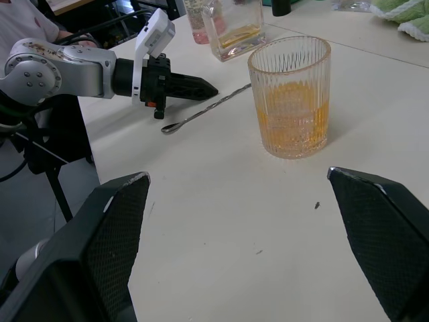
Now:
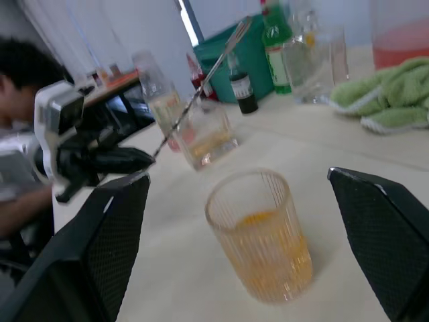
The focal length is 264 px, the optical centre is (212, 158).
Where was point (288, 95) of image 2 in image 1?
[325, 1]
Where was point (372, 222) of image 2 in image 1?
on the gripper
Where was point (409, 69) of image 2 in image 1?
out of view
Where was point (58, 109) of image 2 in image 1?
out of view
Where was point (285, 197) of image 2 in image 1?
[327, 53]
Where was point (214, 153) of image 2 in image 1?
[240, 47]
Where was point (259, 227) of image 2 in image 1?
[300, 71]
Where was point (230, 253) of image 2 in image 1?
[264, 102]
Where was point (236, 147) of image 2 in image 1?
[264, 44]
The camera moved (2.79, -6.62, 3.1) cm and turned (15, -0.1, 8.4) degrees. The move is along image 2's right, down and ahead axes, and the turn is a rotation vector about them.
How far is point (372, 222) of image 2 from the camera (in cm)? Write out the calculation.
In image 1: it moves with the camera, so can't triangulate
Depth by eye ≈ 7.5 cm
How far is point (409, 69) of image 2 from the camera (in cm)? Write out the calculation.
In image 1: out of view, so can't triangulate
Depth by eye ≈ 32.6 cm
